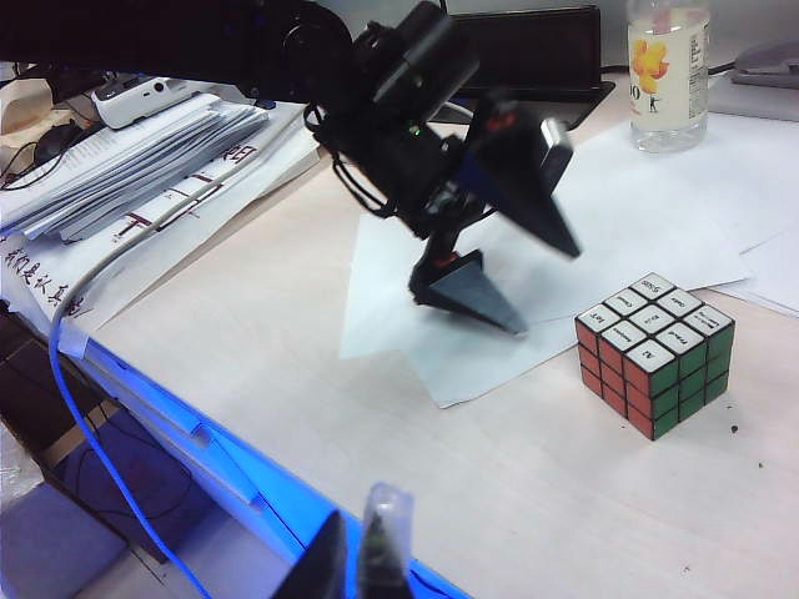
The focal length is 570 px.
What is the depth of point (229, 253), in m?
0.614
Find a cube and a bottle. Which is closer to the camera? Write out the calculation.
Cube: pixel (656, 346), depth ≈ 29.7 cm
Bottle: pixel (667, 30), depth ≈ 46.8 cm
Comparison: 29.7 < 46.8
Closer: cube
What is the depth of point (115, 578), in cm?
126.3
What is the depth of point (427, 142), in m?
0.378
